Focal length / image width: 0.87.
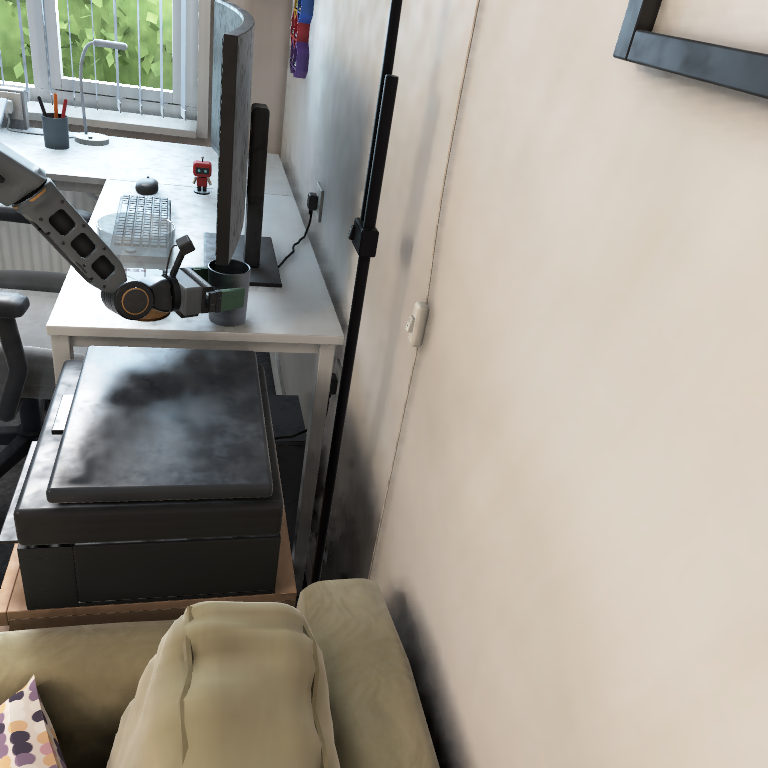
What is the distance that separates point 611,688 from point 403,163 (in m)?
0.81

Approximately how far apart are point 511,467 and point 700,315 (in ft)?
0.95

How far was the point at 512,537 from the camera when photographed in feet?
2.21

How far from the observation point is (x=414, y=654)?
962 mm

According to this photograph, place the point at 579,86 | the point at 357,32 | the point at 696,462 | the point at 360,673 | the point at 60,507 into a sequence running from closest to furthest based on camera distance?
the point at 696,462 < the point at 579,86 < the point at 360,673 < the point at 60,507 < the point at 357,32

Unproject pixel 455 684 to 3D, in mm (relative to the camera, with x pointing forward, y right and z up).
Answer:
(811, 87, -364)

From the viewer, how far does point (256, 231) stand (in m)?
1.50

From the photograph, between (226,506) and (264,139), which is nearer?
(226,506)

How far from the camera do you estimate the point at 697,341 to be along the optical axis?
0.43 metres

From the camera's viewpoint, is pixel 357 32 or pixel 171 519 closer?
pixel 171 519

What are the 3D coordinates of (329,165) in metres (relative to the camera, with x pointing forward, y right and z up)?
(1.652, -0.134, 0.539)

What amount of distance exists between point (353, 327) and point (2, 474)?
1322mm

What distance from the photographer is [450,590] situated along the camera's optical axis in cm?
83.2

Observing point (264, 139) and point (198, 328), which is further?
point (264, 139)

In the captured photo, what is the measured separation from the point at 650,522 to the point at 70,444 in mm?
811

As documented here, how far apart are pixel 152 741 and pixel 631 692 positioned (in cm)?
43.6

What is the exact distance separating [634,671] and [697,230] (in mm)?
312

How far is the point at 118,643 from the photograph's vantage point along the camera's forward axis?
911 mm

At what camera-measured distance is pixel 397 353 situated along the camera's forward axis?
1.07m

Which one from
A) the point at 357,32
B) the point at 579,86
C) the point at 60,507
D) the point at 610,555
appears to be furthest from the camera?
the point at 357,32

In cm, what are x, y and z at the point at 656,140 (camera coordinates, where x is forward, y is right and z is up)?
(47.1, 19.1, 17.1)

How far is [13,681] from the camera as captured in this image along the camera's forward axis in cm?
84.6

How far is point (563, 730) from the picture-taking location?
1.887ft
